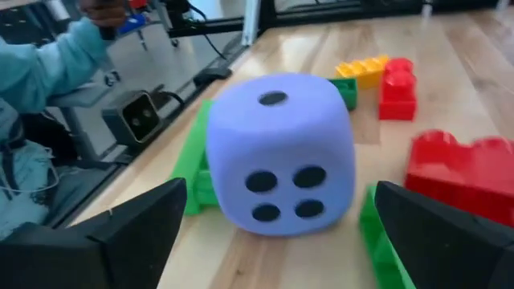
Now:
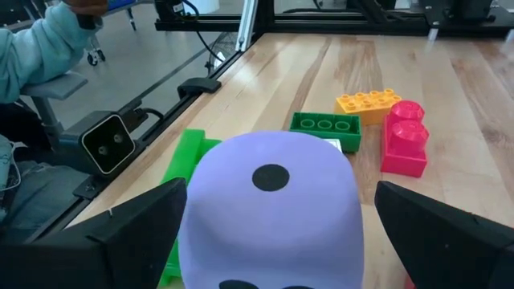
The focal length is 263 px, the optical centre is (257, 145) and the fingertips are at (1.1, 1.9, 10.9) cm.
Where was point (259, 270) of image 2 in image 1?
[273, 157]
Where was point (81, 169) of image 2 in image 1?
[119, 142]
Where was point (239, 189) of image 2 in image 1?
[249, 108]
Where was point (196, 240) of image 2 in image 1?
[221, 146]
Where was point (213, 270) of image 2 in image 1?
[238, 164]
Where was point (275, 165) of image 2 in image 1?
[276, 90]
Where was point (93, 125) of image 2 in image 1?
[128, 101]
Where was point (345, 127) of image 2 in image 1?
[344, 87]
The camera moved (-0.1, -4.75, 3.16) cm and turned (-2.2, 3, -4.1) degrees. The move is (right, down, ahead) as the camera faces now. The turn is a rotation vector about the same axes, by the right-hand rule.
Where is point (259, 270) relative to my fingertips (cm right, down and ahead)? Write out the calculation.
In image 1: (273, 157)
Lens distortion: small
With the camera's turn undone = (273, 157) rotated by (2.2, -3, 4.1) degrees = (259, 148)
Shift in y = 148 - 270 = -122 px
Pixels from centre = 148 - 145 = 3 px
Depth = (focal length · move down - pixels from centre · move ahead) / shift = (263 · (-4.75) - 3 · 3.16) / (-122) = (-1249.25 - 9.48) / (-122) = -1258.73 / (-122) = 10.3 cm
Right of the camera = (x - centre x) · depth / focal length = (259 - 257) · 10.3 / 263 = 0.1 cm
Down from the camera = (y - centre y) · depth / focal length = (270 - 145) · 10.3 / 263 = 4.9 cm
From the fingertips = (right, down, depth) - fingertips = (0.1, 4.9, 10.3) - (1.1, 1.9, 10.9) = (-1.0, 3.0, -0.6) cm
If I closed now, would that point be between the fingertips? no
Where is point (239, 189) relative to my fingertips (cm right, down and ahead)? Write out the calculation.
In image 1: (249, 108)
Lens distortion: small
With the camera's turn undone = (249, 108) rotated by (2.2, -3, 4.1) degrees = (238, 97)
Shift in y = 97 - 189 = -92 px
Pixels from centre = 97 - 145 = -48 px
Depth = (focal length · move down - pixels from centre · move ahead) / shift = (263 · (-4.75) - (-48) · 3.16) / (-92) = (-1249.25 - (-151.68)) / (-92) = -1097.57 / (-92) = 11.9 cm
Right of the camera = (x - centre x) · depth / focal length = (239 - 257) · 11.9 / 263 = -0.8 cm
Down from the camera = (y - centre y) · depth / focal length = (189 - 145) · 11.9 / 263 = 2.0 cm
From the fingertips = (right, down, depth) - fingertips = (-0.8, 2.0, 11.9) - (1.1, 1.9, 10.9) = (-1.9, 0.1, 1.0) cm
If I closed now, would that point be between the fingertips? maybe
